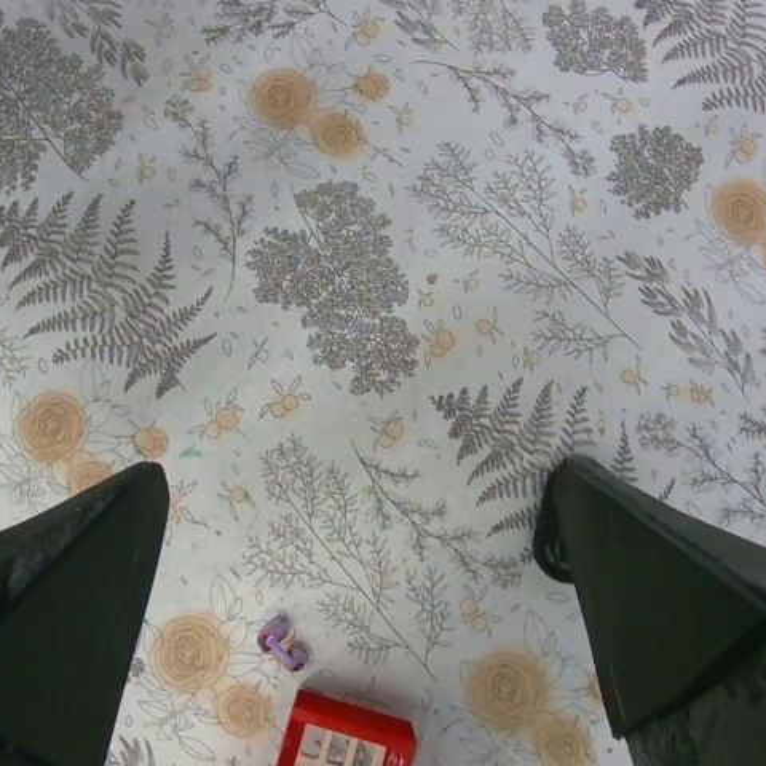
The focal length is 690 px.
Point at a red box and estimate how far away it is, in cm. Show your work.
Pixel: (340, 734)
Endpoints: (288, 727), (412, 727)
Size in the image = 412 - 288 = 124 px
Real size: about 6.3 cm
Distance from the camera = focal length * real size / size in the image = 690 * 6.3 / 124 = 35.1 cm
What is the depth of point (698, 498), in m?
0.39
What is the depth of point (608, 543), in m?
0.12
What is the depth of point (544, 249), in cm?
41.0
